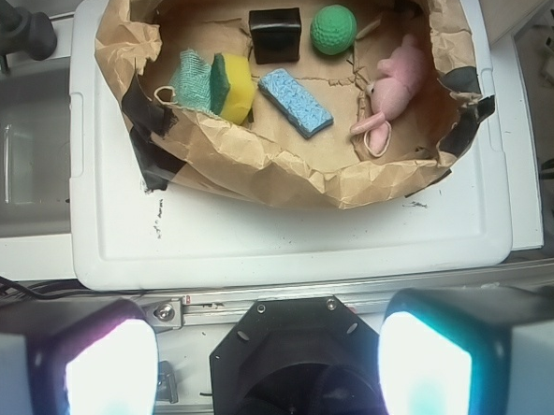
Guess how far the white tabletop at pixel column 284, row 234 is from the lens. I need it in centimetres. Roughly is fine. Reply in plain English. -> The estimated depth of the white tabletop at pixel column 284, row 234 from the camera is 30 centimetres.
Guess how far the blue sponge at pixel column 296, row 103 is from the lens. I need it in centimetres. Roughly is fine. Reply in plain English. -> The estimated depth of the blue sponge at pixel column 296, row 103 from the camera is 28 centimetres.
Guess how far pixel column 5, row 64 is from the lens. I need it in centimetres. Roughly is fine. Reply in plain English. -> The estimated depth of pixel column 5, row 64 from the camera is 31 centimetres.
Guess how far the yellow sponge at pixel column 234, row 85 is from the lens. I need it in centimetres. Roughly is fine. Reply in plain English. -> The estimated depth of the yellow sponge at pixel column 234, row 85 from the camera is 25 centimetres.
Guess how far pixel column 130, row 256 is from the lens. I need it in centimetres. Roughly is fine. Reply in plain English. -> The estimated depth of pixel column 130, row 256 from the camera is 29 centimetres.
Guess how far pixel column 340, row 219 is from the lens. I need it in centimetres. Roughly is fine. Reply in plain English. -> The estimated depth of pixel column 340, row 219 from the camera is 30 centimetres.
